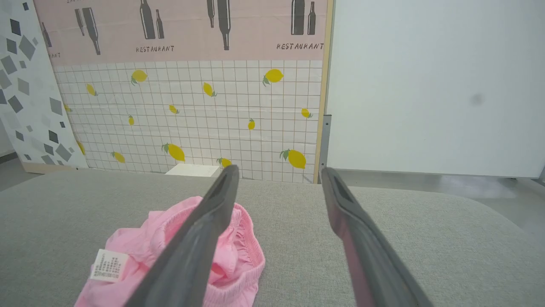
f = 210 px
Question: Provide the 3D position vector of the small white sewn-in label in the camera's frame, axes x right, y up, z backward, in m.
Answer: (-0.147, -0.100, -0.186)

